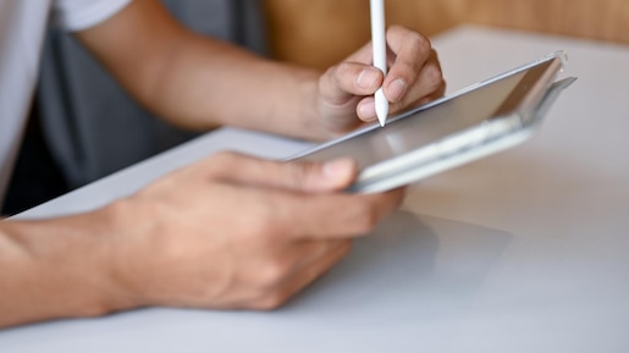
distance camera to the digital tablet at (450, 127) (cm) ... 104
more distant of the point at (10, 258) / the white stylus ... white stylus
the point at (545, 270) camera range (cm) ... 116
the point at (612, 281) distance to camera (cm) ... 114
the point at (530, 156) depth estimate (cm) ... 141
point-to-point distance the digital tablet at (450, 127)–the white stylus at (379, 48) (cm) ... 24
